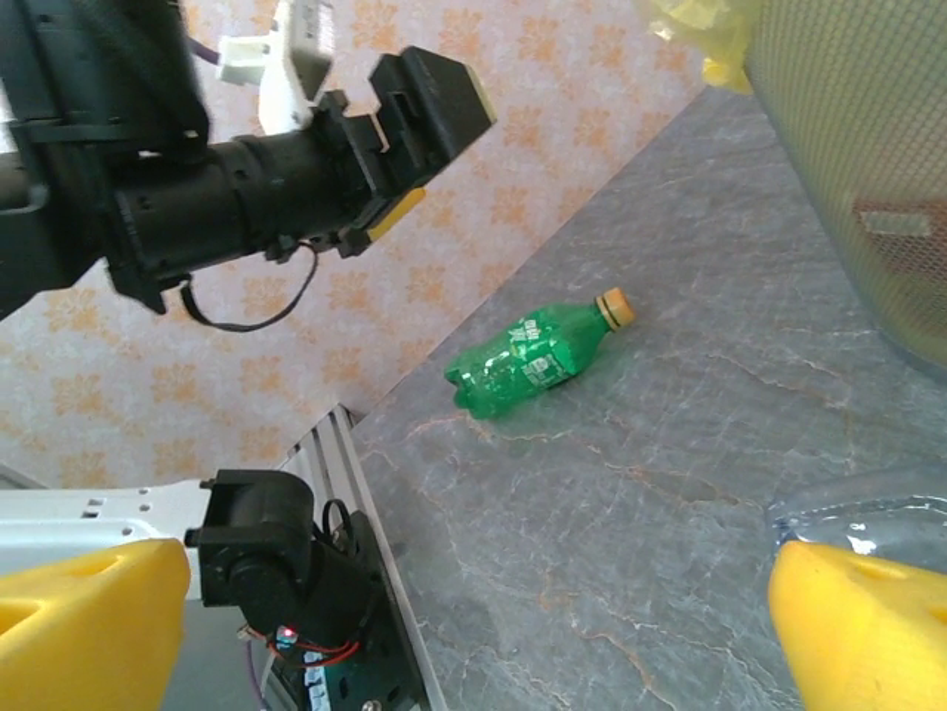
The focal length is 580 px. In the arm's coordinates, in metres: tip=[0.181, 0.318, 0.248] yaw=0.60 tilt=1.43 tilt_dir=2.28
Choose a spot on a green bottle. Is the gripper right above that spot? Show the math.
Green bottle: at (537, 357)
Where the gripper would land: below the image
Error right in the image: about -0.075 m
Error up in the image: about 0.308 m
Image right, in the arm's axes = (cos(yaw), sin(yaw)) = (cos(0.60), sin(0.60)) = (0.825, 0.565)
Image up, in the arm's axes = (-sin(yaw), cos(yaw)) = (-0.565, 0.825)
Move = error right * image right + error up * image up = -0.075 * (0.825, 0.565) + 0.308 * (-0.565, 0.825) = (-0.236, 0.212) m
Target = tip + move = (0.181, 0.318) + (-0.236, 0.212) = (-0.055, 0.530) m
Length of the move = sqrt((-0.236)^2 + 0.212^2) = 0.317 m
Lined up (within 0.02 m)? 0.317 >= 0.02, so no
